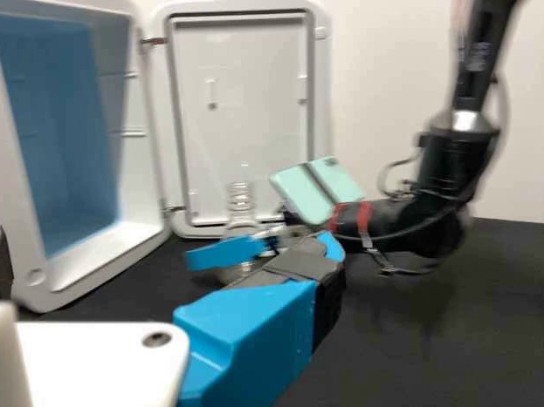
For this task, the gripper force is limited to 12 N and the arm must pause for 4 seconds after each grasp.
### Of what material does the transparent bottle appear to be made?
Clear plastic or glass

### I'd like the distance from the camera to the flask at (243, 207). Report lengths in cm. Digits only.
48.5

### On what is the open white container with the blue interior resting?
The open white container is resting on a black surface.

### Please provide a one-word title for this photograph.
Robotics

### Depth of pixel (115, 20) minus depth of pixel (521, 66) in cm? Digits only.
-8.2

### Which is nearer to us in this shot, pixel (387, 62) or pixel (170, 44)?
pixel (170, 44)

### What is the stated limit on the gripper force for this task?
12 N

